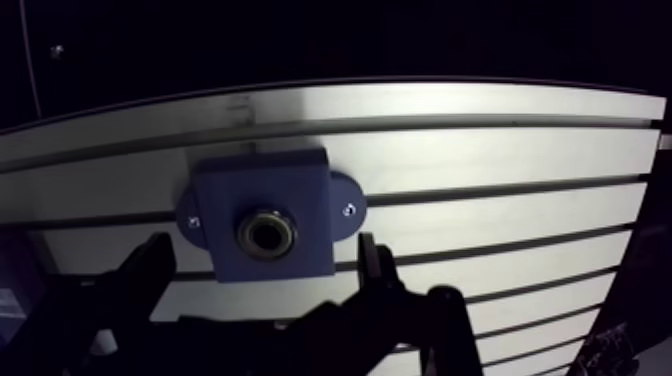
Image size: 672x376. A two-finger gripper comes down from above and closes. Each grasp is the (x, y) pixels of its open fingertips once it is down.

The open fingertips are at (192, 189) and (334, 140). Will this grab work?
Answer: Yes

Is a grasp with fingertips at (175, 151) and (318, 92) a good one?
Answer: No

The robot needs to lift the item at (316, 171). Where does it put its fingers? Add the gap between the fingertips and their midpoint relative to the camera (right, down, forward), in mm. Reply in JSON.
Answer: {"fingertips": [[197, 217], [342, 205]], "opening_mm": 90, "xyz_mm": [-39, 8, 231]}

